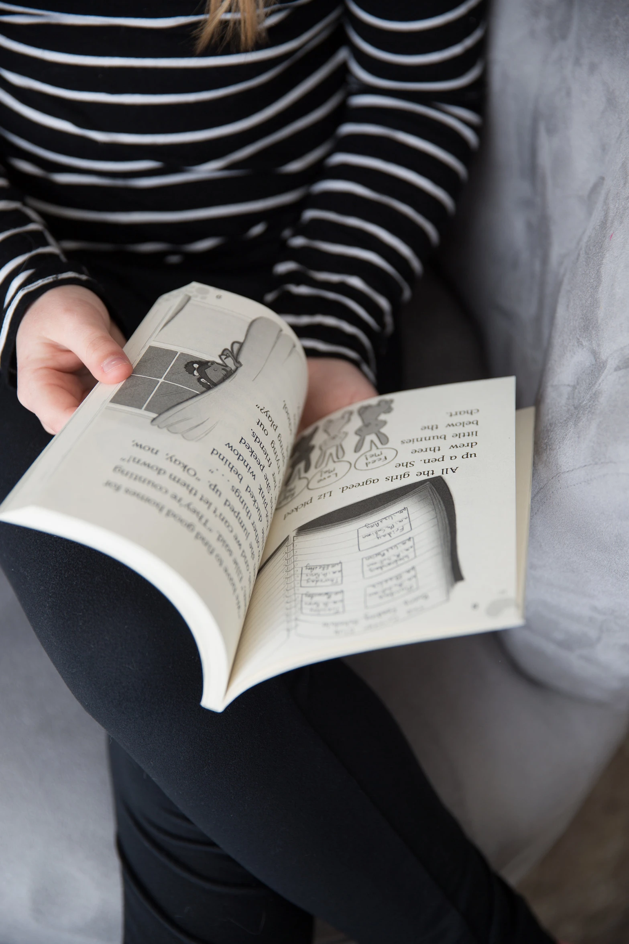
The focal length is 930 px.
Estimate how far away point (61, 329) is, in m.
0.480
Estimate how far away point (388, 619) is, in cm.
39.6
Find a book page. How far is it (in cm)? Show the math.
Location: (389, 530)
Opposite edges: (230, 697), (513, 381)
Span in the image = √((513 - 230)² + (697 - 381)²) = 424 px
True span ≈ 20.0 cm
Distance from the camera = focal length · true span / span in the image = 930 · 20.0 / 424 = 43.9 cm
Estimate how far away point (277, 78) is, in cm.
59.1
